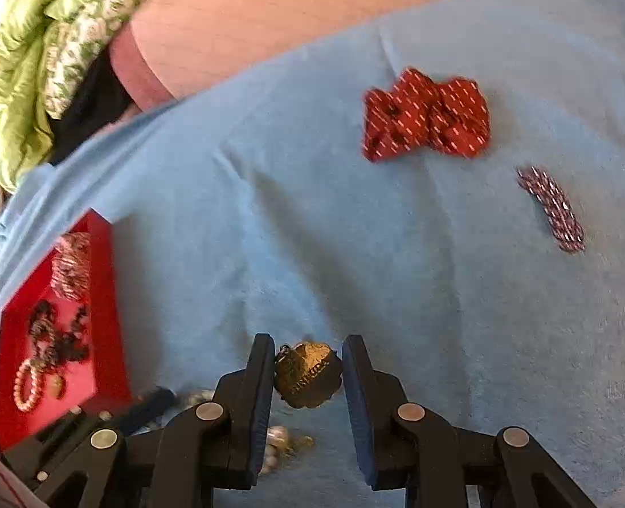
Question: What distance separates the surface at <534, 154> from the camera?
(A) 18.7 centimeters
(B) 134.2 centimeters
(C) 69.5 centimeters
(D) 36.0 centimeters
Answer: A

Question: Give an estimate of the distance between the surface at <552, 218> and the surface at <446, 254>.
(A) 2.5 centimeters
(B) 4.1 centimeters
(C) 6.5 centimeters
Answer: C

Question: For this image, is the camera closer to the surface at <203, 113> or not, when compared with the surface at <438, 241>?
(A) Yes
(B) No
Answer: B

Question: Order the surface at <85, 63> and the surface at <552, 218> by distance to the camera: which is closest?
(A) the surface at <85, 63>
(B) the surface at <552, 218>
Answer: B

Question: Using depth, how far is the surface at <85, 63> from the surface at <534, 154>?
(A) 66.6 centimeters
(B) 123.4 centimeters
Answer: A

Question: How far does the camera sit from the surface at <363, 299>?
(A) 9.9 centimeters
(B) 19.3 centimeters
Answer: B

